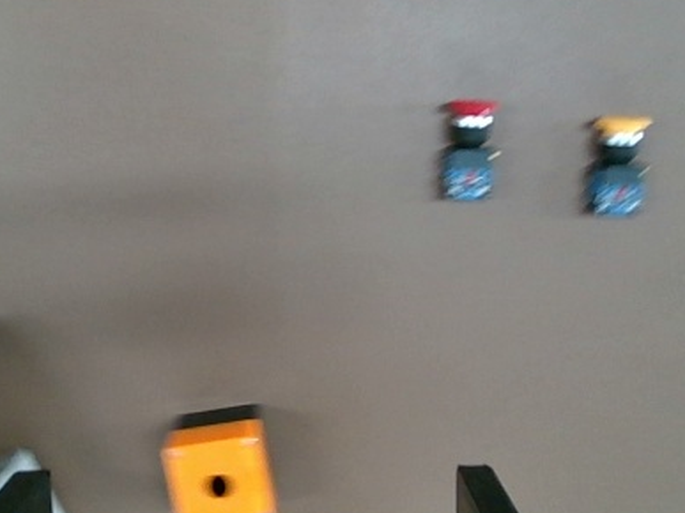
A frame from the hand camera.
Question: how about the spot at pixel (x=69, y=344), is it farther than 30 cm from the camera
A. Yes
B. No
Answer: A. Yes

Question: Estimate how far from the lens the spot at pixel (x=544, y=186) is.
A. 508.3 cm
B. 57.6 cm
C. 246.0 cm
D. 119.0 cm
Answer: B. 57.6 cm

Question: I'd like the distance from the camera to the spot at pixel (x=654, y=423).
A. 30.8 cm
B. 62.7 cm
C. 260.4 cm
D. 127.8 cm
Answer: B. 62.7 cm

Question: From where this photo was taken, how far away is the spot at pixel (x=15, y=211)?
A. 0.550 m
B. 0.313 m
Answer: A. 0.550 m

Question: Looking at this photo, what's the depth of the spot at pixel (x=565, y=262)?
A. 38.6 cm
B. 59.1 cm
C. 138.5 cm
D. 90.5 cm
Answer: B. 59.1 cm

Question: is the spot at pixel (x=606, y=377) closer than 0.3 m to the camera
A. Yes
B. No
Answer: B. No

